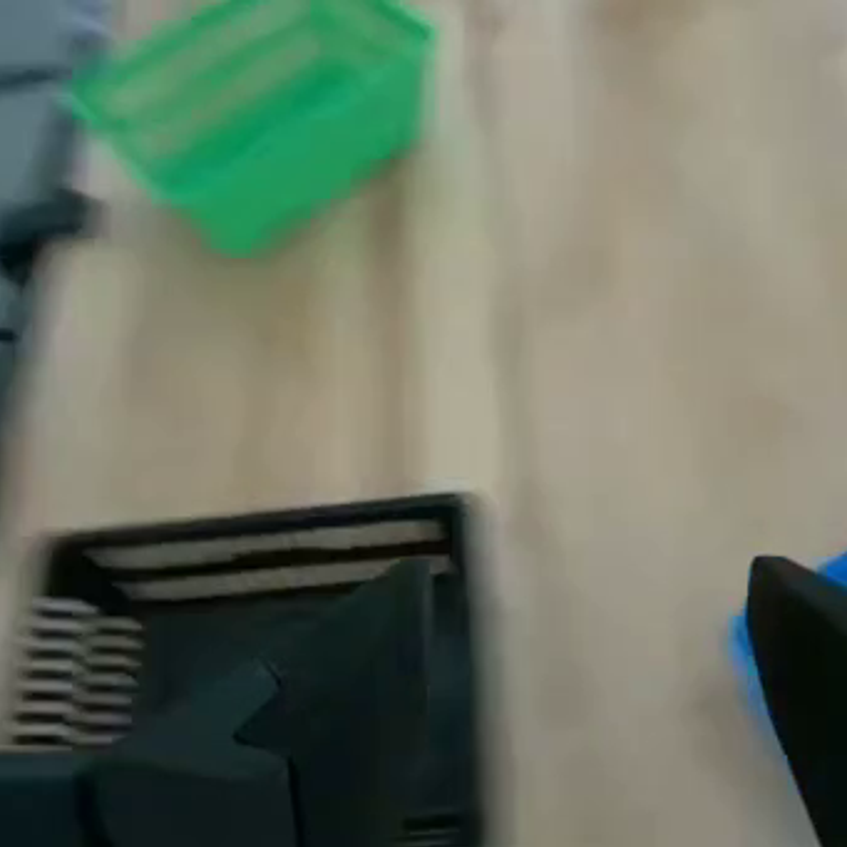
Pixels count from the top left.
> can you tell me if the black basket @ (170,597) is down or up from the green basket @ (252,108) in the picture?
Down
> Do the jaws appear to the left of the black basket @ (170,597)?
No
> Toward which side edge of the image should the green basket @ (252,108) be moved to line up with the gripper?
Right
